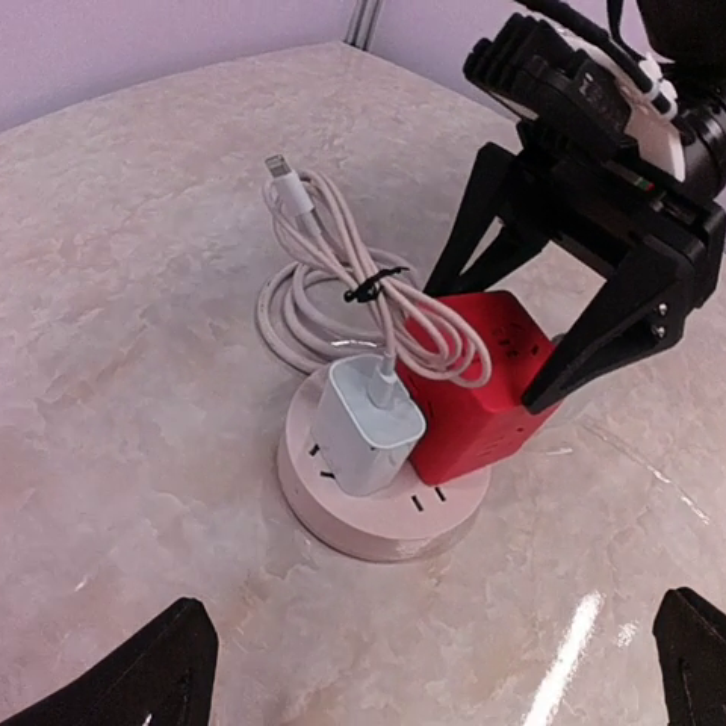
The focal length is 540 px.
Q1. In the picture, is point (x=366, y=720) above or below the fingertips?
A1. below

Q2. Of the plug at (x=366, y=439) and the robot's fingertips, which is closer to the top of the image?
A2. the plug at (x=366, y=439)

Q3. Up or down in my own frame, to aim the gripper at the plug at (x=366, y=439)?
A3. down

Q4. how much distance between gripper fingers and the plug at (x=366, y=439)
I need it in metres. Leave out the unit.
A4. 0.106

